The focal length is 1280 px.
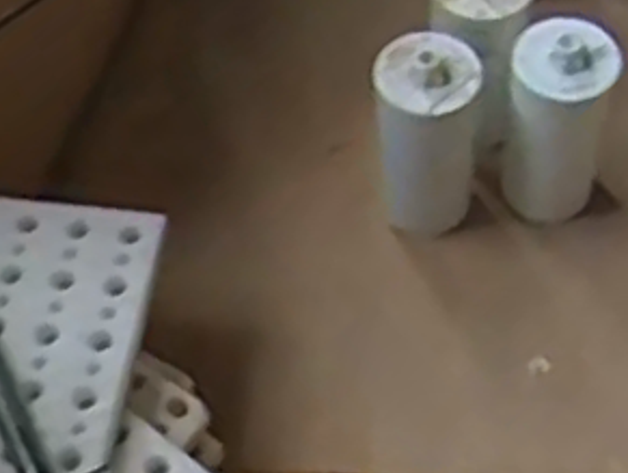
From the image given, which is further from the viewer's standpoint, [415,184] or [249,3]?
[249,3]

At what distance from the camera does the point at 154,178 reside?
5.916ft

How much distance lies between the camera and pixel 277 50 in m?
1.914

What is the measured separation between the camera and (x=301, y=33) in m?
1.893

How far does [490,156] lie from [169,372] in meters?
0.499

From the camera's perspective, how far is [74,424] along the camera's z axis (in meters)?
1.298

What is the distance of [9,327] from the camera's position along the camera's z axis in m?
1.359

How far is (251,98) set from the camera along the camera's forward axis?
6.401 feet

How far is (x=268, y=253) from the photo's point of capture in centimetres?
175.4

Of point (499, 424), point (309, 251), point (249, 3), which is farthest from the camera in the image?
point (249, 3)

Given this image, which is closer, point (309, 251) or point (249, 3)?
point (309, 251)

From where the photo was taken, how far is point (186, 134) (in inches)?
71.27

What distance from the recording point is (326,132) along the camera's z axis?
6.445ft

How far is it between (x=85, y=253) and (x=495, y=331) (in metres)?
0.514

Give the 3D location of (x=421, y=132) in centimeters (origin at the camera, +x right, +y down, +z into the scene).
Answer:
(12.7, -12.1, 150.0)

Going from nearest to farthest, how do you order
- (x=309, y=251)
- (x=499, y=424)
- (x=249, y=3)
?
1. (x=499, y=424)
2. (x=309, y=251)
3. (x=249, y=3)

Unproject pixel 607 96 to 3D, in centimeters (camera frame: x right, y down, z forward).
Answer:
(33.8, -16.1, 147.0)

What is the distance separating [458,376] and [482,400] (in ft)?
0.140

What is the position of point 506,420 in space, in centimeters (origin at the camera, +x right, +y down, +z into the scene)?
(23.3, 22.3, 154.4)

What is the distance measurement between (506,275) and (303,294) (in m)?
0.296

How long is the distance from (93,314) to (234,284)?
0.447 m

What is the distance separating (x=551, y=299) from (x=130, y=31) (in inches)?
27.47
